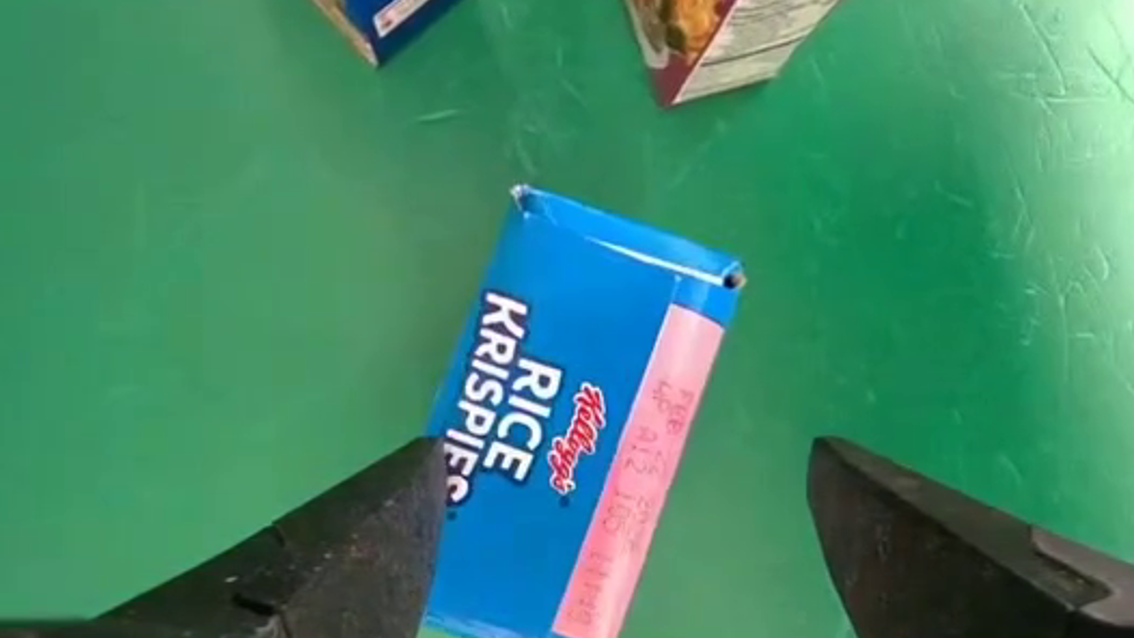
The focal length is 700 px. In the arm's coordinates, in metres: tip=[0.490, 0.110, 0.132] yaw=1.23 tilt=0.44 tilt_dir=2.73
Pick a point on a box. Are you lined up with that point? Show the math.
Box: at (570, 393)
Spot straight below the gripper: (634, 468)
Offset right in the image ≈ -0.012 m
Offset up in the image ≈ 0.013 m
Image right, in the arm's axes = (cos(yaw), sin(yaw)) = (cos(1.23), sin(1.23)) = (0.334, 0.942)
Image up, in the arm's axes = (-sin(yaw), cos(yaw)) = (-0.942, 0.334)
Move = offset right × image right + offset up × image up = -0.012 × (0.334, 0.942) + 0.013 × (-0.942, 0.334) = (-0.016, -0.007) m
New position = tip + move = (0.490, 0.110) + (-0.016, -0.007) = (0.474, 0.103) m
Distance to move = √((-0.016)² + (-0.007)²) = 0.017 m
Lined up (within 0.02 m)? 0.017 < 0.02, so yes
